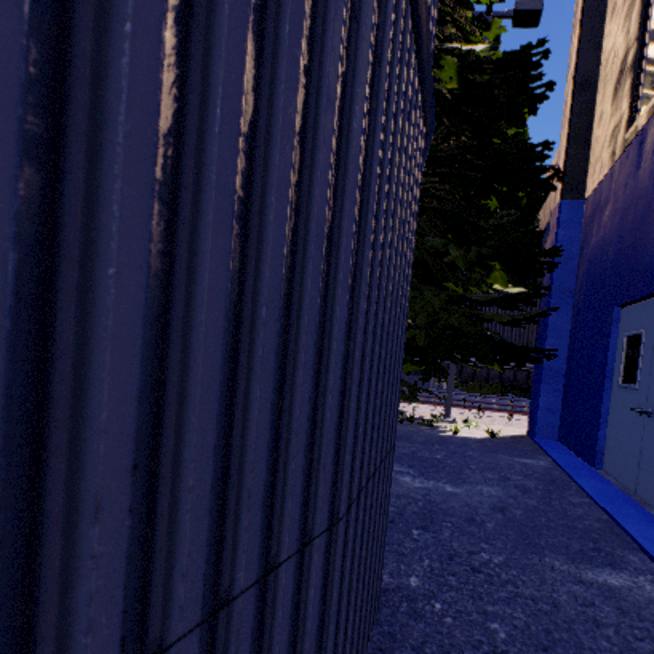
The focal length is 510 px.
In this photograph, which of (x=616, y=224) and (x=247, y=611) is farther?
(x=616, y=224)

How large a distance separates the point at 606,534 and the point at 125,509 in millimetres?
5059

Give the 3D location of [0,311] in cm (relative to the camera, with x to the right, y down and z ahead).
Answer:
(-32, -1, 53)

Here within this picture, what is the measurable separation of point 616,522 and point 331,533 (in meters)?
4.69

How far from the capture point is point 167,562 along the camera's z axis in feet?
2.52

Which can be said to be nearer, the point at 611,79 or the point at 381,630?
the point at 381,630

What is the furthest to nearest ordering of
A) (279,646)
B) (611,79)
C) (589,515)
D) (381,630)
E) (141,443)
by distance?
(611,79), (589,515), (381,630), (279,646), (141,443)

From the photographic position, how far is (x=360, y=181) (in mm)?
1433

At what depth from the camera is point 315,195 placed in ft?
3.88

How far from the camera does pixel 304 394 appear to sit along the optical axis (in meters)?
1.19

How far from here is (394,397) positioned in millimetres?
2609

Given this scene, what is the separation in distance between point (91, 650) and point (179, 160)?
26.3 inches

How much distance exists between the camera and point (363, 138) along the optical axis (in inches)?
56.5

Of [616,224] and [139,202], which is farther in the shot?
[616,224]

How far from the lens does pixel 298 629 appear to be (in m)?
1.23

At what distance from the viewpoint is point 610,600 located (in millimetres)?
3095

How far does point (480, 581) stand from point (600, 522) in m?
2.37

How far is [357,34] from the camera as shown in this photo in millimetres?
1346

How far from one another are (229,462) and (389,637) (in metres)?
2.18

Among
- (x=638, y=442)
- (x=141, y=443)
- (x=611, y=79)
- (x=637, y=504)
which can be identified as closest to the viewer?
(x=141, y=443)

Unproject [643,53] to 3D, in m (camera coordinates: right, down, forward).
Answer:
(4.92, -4.16, 8.12)

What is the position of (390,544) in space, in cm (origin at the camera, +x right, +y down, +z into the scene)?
(51, 173, 385)

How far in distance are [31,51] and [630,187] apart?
8.66 m
